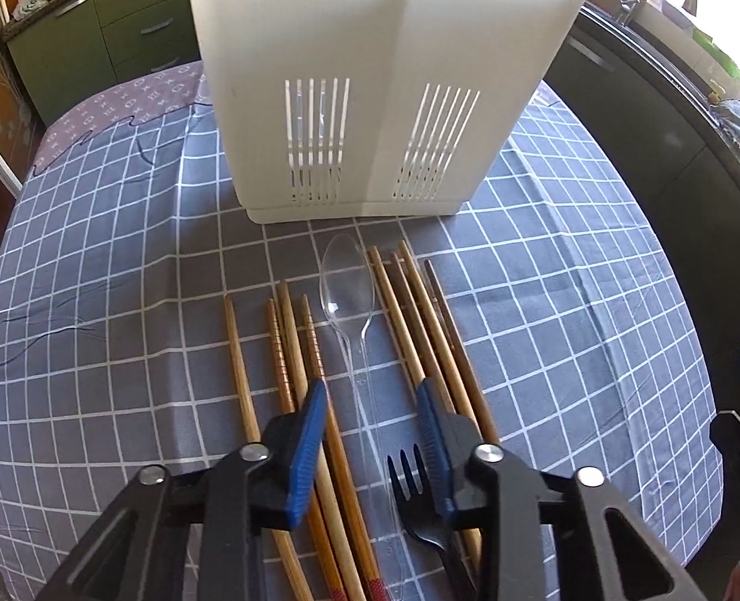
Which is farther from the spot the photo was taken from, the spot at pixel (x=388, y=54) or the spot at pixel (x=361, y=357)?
The spot at pixel (x=361, y=357)
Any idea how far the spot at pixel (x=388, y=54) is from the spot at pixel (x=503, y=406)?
17.2 centimeters
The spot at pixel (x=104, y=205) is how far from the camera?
17.9 centimeters
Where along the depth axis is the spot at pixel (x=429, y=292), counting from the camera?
18.2 centimeters
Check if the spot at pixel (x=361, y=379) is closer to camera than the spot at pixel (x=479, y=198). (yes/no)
Yes
